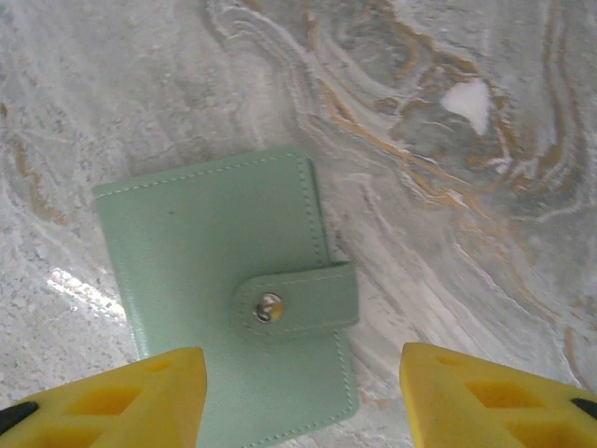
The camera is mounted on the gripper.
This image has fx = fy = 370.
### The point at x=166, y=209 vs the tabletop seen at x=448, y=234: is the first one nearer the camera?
Yes.

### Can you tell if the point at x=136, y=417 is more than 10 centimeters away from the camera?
No.

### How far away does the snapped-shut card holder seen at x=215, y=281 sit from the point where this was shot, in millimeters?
It's 125 millimeters away.

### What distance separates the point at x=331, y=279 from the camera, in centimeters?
It's 12.6 centimeters away.

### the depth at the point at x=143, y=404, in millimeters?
About 64 millimeters.

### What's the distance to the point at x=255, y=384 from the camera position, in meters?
It's about 0.132 meters away.

